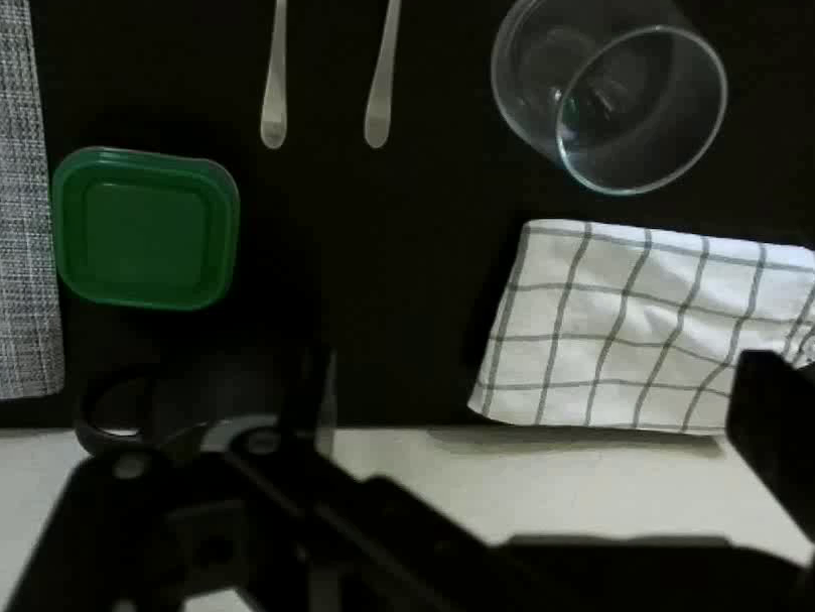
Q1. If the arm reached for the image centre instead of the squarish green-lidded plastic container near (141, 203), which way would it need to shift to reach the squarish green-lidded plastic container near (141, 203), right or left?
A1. Left.

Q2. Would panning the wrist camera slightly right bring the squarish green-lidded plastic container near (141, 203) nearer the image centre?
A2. No.

